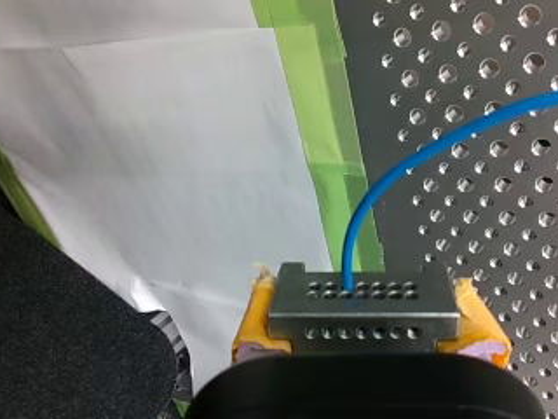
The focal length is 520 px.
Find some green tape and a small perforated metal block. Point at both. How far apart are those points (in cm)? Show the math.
Green tape: pixel (302, 21), depth ~ 27.4 cm
Small perforated metal block: pixel (393, 316), depth ~ 11.9 cm
Difference in the image plane ~ 13.1 cm
Depth difference = 27.4 - 11.9 = 15.5 cm
Straight-line distance = sqrt(difference in the image plane**2 + depth difference**2) = sqrt(13.1**2 + 15.5**2) = 20.3 cm
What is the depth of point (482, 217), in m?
0.29
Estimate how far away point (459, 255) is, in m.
0.31
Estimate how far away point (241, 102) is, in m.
0.33
